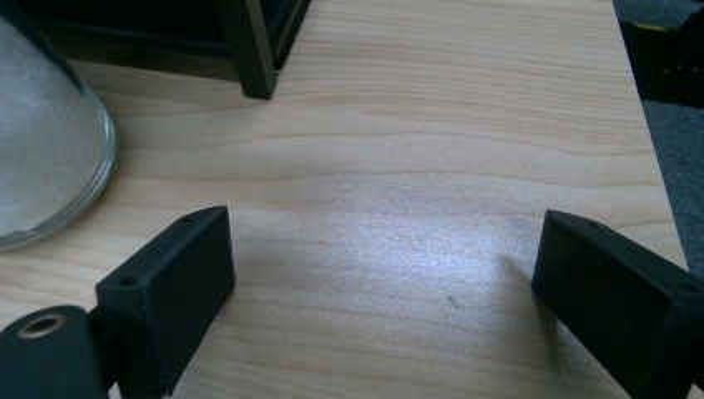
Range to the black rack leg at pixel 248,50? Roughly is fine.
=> approximately 0.08 m
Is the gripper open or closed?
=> The gripper is open.
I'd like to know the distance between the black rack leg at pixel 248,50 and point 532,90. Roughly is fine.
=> approximately 0.07 m
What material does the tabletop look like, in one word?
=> Wood
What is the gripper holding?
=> The gripper isn't holding anything.
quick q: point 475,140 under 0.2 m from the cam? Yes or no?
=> yes
